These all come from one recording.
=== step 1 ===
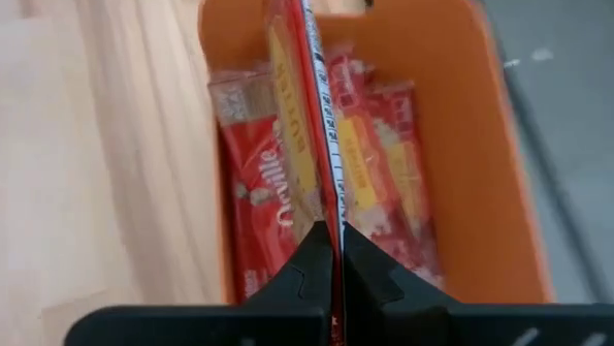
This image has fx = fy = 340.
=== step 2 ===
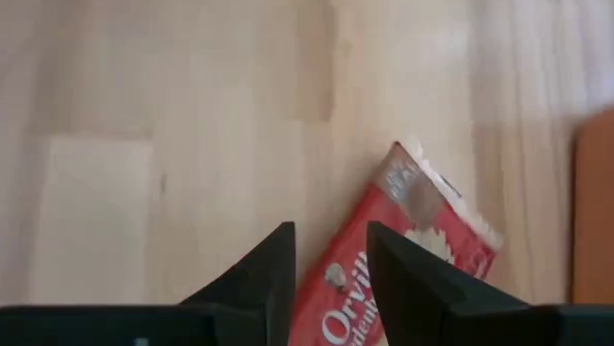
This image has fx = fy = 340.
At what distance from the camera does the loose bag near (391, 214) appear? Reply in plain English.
It's roughly 18.3 centimetres from the lens.
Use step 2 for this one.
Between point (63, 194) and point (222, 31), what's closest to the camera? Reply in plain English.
That's point (63, 194).
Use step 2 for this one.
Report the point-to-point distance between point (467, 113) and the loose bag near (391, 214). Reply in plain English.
I get 11.0 centimetres.
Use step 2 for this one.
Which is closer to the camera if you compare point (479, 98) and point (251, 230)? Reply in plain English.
It's point (251, 230).
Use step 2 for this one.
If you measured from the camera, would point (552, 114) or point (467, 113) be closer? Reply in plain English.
Point (467, 113), I think.
